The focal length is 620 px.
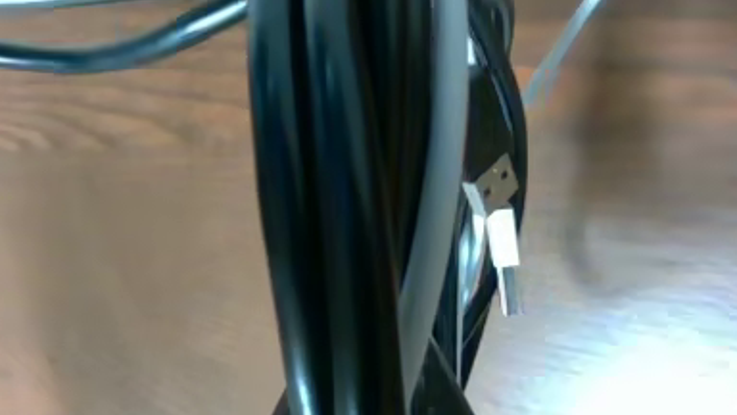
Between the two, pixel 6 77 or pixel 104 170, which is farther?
pixel 6 77

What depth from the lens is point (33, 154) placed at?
1.479 feet

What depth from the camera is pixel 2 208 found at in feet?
1.63

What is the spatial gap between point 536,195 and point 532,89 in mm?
34

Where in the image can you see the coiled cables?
(344, 170)

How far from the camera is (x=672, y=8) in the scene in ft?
0.56

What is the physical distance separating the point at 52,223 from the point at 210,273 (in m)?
0.19

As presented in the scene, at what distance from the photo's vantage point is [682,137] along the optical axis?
17.1 centimetres

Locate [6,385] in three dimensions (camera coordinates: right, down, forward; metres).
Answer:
(-0.298, 0.145, 0.513)

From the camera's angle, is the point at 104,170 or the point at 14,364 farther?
the point at 14,364

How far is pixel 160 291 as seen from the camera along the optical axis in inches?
13.73

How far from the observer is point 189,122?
320 millimetres

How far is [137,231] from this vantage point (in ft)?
1.18

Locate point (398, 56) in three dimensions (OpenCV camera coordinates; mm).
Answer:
(3, -17, 67)

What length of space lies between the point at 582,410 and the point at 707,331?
4.6 cm

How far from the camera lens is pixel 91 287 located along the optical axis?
15.86 inches

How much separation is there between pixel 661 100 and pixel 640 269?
48mm

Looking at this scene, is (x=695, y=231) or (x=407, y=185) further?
(x=695, y=231)
